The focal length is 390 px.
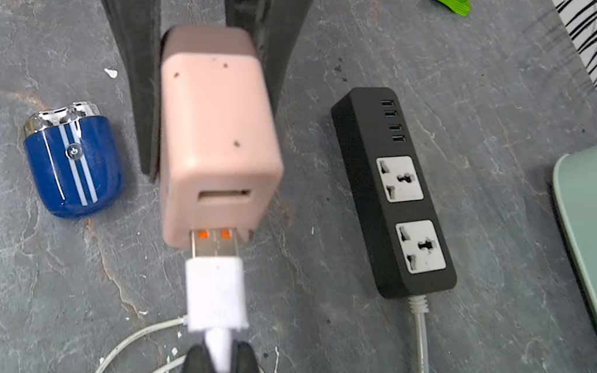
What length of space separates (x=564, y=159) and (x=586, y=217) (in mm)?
59

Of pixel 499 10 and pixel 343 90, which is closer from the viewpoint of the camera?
pixel 343 90

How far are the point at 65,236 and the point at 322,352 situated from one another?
0.193 meters

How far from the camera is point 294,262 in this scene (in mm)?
308

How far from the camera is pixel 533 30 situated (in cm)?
53.8

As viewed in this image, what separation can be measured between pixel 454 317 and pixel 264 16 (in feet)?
1.041

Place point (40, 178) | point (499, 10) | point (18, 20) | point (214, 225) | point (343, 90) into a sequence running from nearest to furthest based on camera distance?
point (214, 225)
point (40, 178)
point (18, 20)
point (343, 90)
point (499, 10)

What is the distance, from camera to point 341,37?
40.0 cm

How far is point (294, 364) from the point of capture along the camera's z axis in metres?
0.287

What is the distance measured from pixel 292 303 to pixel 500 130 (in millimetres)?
293

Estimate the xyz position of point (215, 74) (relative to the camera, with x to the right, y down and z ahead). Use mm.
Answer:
(-20, -25, 90)

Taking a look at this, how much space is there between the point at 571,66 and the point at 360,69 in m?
0.306

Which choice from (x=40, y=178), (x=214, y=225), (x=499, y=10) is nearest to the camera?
(x=214, y=225)

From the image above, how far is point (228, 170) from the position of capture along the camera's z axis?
0.082 meters

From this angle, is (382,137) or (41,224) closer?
(41,224)

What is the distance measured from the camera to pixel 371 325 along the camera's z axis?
0.322 m

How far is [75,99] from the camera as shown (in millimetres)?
266

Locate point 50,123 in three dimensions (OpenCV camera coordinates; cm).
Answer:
(-16.1, -3.7, 22.5)

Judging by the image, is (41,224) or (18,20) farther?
(18,20)

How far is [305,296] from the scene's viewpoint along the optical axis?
30.5 centimetres

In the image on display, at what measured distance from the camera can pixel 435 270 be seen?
0.323 m

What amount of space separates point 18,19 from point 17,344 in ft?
0.730

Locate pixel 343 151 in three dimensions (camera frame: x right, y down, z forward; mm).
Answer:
(35, -30, 356)
